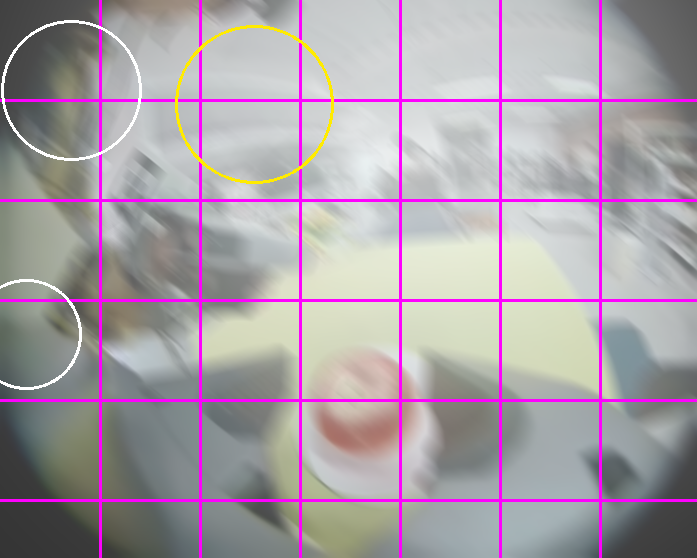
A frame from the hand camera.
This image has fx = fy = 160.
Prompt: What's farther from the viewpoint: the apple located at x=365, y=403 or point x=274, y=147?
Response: Point x=274, y=147

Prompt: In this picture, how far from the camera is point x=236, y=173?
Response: 104.6 cm

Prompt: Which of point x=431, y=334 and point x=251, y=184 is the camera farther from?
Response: Point x=251, y=184

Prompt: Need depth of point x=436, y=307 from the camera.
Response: 24.1 cm

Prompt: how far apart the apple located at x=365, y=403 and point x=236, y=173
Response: 162.0 cm

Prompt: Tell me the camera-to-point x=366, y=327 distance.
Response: 25.0 cm

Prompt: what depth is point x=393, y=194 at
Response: 111.1 cm

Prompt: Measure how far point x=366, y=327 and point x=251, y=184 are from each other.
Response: 116.4 cm

